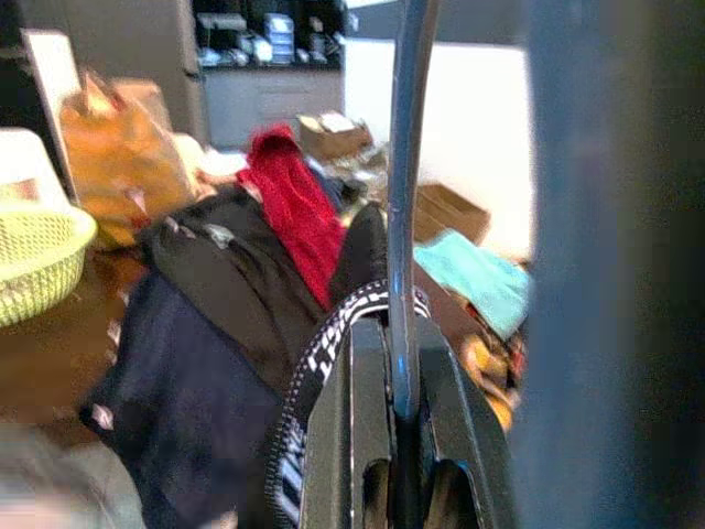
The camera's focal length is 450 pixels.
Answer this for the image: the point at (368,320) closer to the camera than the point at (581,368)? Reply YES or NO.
NO.
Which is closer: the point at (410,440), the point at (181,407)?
point at (410,440)
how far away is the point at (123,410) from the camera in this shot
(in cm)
46.1
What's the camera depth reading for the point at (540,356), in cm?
7.6
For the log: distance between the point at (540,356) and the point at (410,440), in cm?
2.6
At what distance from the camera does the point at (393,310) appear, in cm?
8.0
